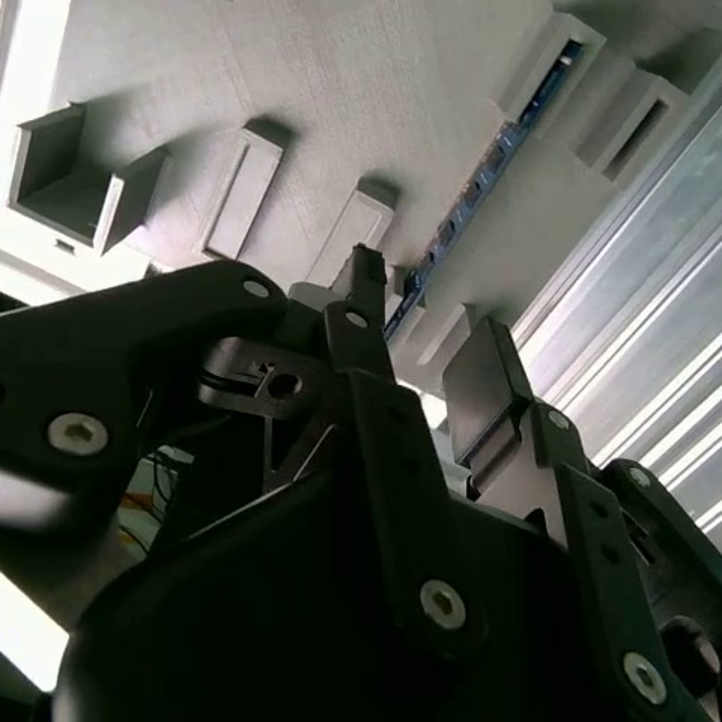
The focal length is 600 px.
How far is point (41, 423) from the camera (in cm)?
6.8
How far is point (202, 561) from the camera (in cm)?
6.5
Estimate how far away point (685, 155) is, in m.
0.23
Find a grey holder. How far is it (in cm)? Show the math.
Pixel: (83, 202)
Edges: (19, 142), (148, 209)
Span in the image = √((148 − 19)² + (209 − 142)²) = 145 px
True span ≈ 5.0 cm
Distance = focal length × true span ÷ span in the image = 600 × 5.0 ÷ 145 = 20.7 cm
